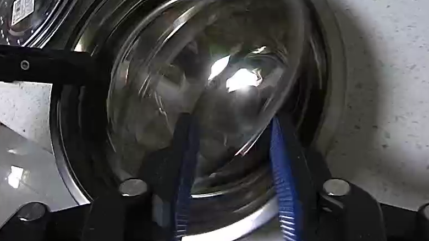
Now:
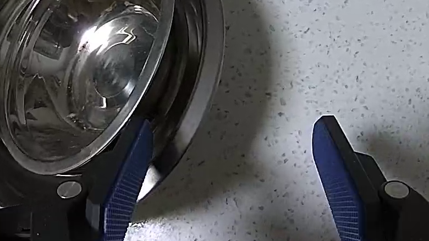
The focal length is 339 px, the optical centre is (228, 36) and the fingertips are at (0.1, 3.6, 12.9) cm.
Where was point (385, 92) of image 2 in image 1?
out of view
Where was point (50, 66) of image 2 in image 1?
[173, 93]
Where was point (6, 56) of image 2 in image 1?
[128, 78]
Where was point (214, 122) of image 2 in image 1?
[327, 151]
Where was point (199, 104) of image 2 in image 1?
[323, 139]
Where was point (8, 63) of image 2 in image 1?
[129, 85]
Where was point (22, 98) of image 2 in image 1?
[137, 119]
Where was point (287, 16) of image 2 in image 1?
[396, 52]
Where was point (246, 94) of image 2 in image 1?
[355, 127]
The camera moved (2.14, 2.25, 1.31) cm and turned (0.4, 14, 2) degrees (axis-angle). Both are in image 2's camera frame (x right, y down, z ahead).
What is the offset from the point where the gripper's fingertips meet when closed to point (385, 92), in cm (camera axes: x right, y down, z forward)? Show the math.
Same point in image 1: out of view, so can't triangulate
Depth by eye ≈ 19.1 cm
Right of the camera ≈ 9.7 cm
Down from the camera ≈ 3.4 cm
From the fingertips = (right, down, depth) - fingertips = (9.7, 3.4, 19.1) - (0.1, 3.6, 12.9) = (9.6, -0.2, 6.2) cm
Between the fingers? no
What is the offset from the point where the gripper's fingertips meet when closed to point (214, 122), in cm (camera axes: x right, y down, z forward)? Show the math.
Same point in image 1: (327, 151)
Lens distortion: too large to triangulate
Depth by eye ≈ 19.4 cm
Right of the camera = (x - centre x) * depth / focal length = (214 - 228) * 19.4 / 339 = -0.8 cm
Down from the camera = (y - centre y) * depth / focal length = (122 - 36) * 19.4 / 339 = 4.9 cm
From the fingertips = (right, down, depth) - fingertips = (-0.8, 4.9, 19.4) - (0.1, 3.6, 12.9) = (-0.9, 1.3, 6.5) cm
Between the fingers? no
